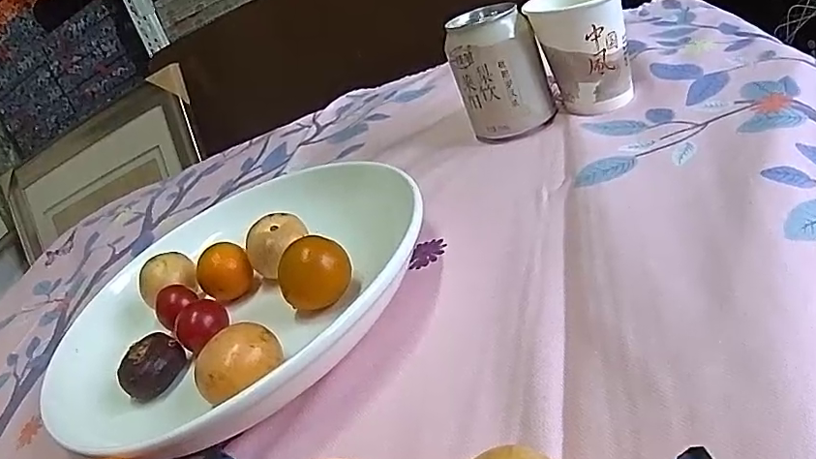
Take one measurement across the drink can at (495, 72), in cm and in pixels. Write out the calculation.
Actual size ≈ 6.1 cm
Endpoints: (458, 86), (541, 57)
Apparent size = √((541 − 458)² + (86 − 57)²) = 88 px
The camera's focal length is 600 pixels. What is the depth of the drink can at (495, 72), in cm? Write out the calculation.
Distance from the camera = focal length × actual size / apparent size = 600 × 6.1 / 88 = 41.6 cm
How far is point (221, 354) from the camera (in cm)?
25.2
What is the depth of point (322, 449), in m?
0.238
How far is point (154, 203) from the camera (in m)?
0.595
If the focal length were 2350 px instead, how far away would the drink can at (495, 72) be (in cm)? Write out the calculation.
Distance from the camera = focal length × actual size / apparent size = 2350 × 6.1 / 88 = 162.9 cm
